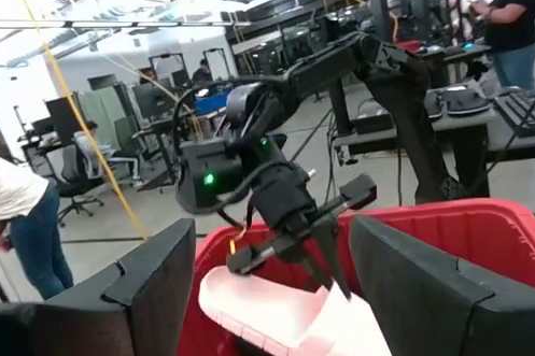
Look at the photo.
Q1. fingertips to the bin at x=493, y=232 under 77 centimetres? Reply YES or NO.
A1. YES.

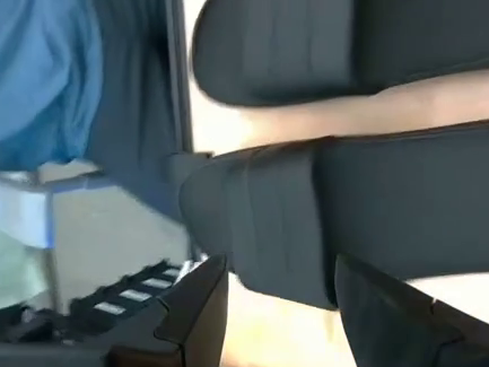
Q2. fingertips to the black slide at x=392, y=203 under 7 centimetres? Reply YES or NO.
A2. NO.

